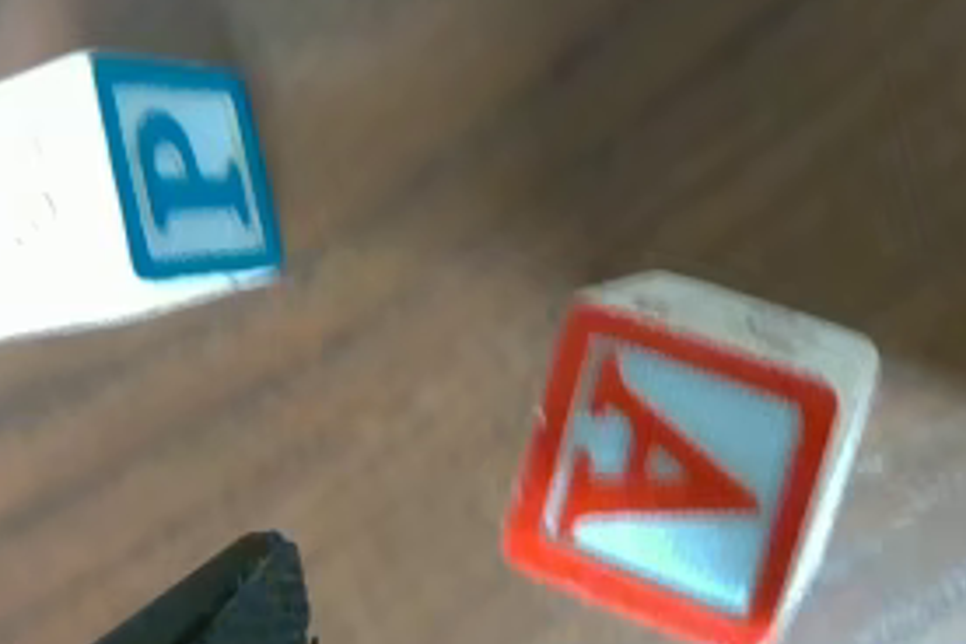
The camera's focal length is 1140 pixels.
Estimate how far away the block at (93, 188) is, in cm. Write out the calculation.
Real size ≈ 3.3 cm
Edge pixels: (63, 60), (124, 319)
Size in pixels = √((124 − 63)² + (319 − 60)²) = 266 px
Distance = focal length × real size / size in pixels = 1140 × 3.3 / 266 = 14.1 cm
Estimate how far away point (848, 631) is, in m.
0.138
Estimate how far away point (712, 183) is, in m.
0.143
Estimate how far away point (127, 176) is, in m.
0.138
